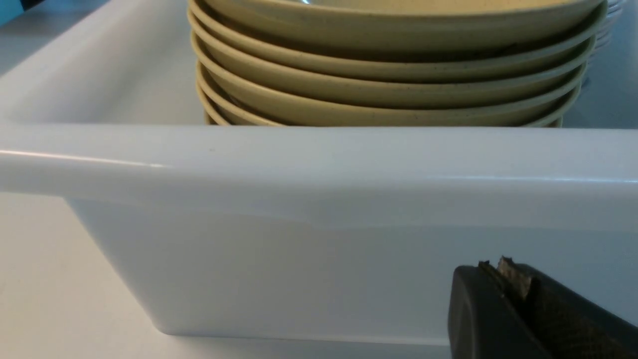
[request] Which of pixel (x=342, y=216) and pixel (x=271, y=284) is at the front, depth-wise? Answer in a sentence.
[reply] Pixel (x=342, y=216) is closest.
[request] From where the camera sits, does pixel (x=261, y=257) lie nearer than pixel (x=281, y=191)?
[reply] no
[request] I want to know how far pixel (x=300, y=113) is from the camera. A rough figure will do. Answer in a sentence.
[reply] That's 0.20 m.
[request] Range to pixel (x=429, y=26)? A rough figure will do. Tell me briefly.
[reply] 0.16 m from the camera.
[request] What's the camera depth reading for pixel (x=421, y=129)? A rough figure will do. Answer in a sentence.
[reply] The camera is 0.15 m from pixel (x=421, y=129).
[request] So how far is pixel (x=300, y=113) from pixel (x=429, y=26)? A rough figure will do. Tell me briefly.
[reply] About 0.06 m, straight-line.
[request] What distance is there between pixel (x=342, y=216) and pixel (x=421, y=129)? A rough figure will do. Tell me briefly.
[reply] approx 0.04 m
